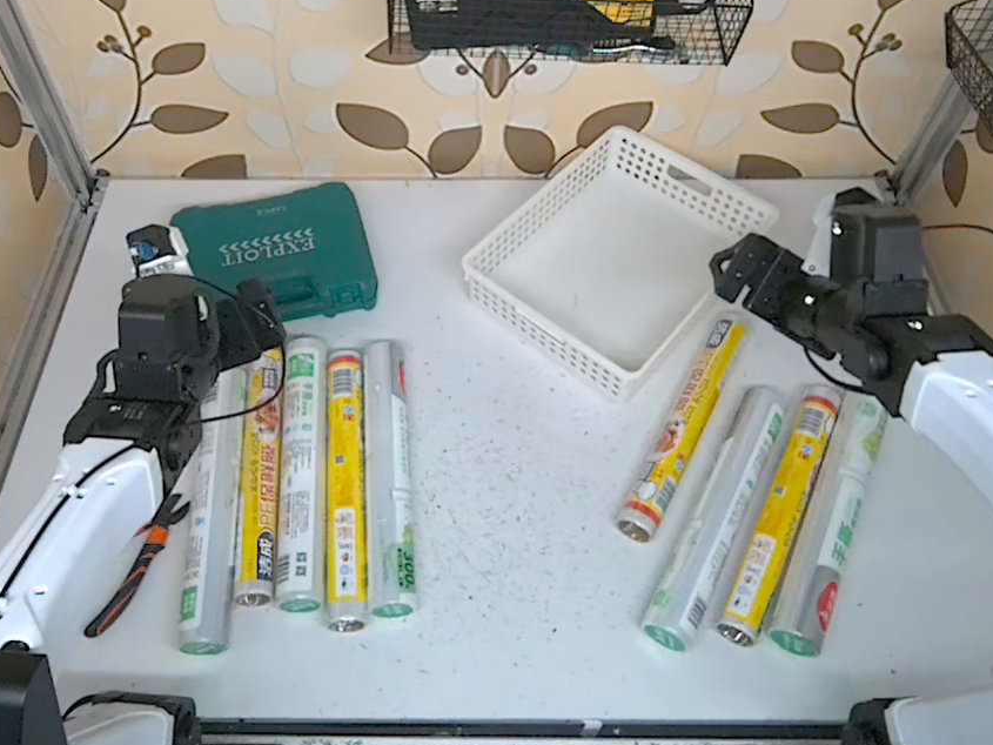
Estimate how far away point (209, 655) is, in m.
0.825
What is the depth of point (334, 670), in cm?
84.0
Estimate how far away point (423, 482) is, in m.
0.945
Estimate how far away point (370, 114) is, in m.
1.181
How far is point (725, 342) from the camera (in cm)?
101.9
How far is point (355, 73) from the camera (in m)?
1.122
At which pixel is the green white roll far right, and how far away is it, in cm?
(827, 528), 86.5 cm
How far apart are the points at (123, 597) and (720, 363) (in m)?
0.689
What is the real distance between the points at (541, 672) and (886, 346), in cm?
44.7
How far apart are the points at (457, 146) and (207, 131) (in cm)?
34.8
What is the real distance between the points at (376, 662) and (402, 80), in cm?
69.5
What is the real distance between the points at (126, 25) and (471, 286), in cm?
53.4
